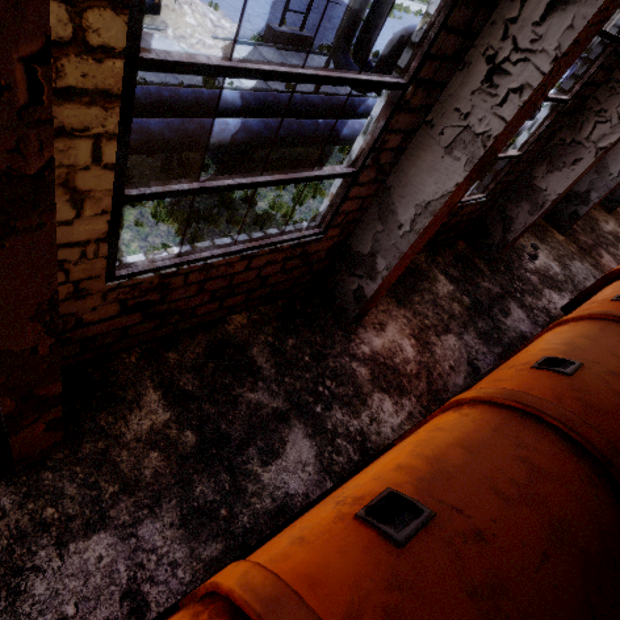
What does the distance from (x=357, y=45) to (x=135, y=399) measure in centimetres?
1282

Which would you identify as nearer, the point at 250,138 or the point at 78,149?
the point at 78,149

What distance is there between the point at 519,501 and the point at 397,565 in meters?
1.14

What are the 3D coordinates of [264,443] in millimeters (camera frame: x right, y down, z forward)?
(-550, 1541, 5048)

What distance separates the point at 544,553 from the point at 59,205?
4.08 m

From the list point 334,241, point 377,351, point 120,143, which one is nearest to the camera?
point 120,143

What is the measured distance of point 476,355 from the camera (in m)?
7.77

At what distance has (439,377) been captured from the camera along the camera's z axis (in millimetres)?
7053

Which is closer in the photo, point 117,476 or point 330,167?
point 117,476

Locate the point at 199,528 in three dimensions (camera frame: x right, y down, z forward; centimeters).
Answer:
(-110, 212, 424)

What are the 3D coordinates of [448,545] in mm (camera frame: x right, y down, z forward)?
(877, 1499, 2892)

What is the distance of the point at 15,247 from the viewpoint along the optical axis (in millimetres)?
1956

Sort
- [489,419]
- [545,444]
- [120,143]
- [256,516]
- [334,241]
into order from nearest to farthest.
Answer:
[120,143], [545,444], [489,419], [256,516], [334,241]

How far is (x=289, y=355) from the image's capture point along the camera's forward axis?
596cm

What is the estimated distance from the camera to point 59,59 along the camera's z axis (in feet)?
6.90

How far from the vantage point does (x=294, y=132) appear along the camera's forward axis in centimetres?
838

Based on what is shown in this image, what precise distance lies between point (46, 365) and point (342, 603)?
241 centimetres

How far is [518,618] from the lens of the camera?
270 centimetres

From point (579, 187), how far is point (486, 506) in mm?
11446

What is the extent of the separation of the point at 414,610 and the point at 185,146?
6885mm

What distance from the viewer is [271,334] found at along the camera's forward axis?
603 cm

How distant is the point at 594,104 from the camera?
7324 millimetres
